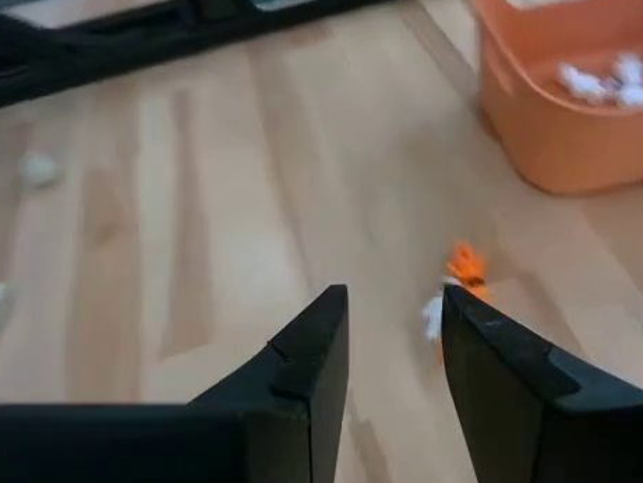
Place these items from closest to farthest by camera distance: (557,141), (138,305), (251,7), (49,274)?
(557,141) → (138,305) → (49,274) → (251,7)

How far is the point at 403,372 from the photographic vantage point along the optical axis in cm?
22.4

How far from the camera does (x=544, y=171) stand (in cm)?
24.9

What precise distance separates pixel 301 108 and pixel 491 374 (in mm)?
307

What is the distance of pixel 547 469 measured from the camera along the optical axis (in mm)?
58

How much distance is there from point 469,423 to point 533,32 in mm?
307

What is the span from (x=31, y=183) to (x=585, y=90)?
15.97 inches

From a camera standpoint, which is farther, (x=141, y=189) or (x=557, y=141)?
(x=141, y=189)

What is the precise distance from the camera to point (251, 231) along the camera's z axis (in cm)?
29.2

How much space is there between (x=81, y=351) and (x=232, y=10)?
11.93 inches

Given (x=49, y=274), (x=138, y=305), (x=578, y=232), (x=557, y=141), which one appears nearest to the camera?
(x=557, y=141)

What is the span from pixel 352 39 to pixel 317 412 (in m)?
0.387

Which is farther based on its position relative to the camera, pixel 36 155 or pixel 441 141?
pixel 36 155

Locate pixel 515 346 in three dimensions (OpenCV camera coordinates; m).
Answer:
(0.032, 0.017, 0.072)

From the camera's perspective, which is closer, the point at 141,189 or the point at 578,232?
the point at 578,232

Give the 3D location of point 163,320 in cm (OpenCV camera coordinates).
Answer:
(-8.9, 4.5, 26.7)

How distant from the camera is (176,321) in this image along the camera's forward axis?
10.43 inches

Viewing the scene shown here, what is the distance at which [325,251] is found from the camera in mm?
273

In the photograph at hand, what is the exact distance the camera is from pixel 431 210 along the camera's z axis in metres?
0.276

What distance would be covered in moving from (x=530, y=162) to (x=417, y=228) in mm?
76

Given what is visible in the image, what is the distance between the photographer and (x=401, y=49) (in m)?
0.374

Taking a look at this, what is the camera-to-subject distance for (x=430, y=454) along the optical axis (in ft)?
0.659

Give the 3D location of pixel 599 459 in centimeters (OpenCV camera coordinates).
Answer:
(3.1, 2.4, 4.8)
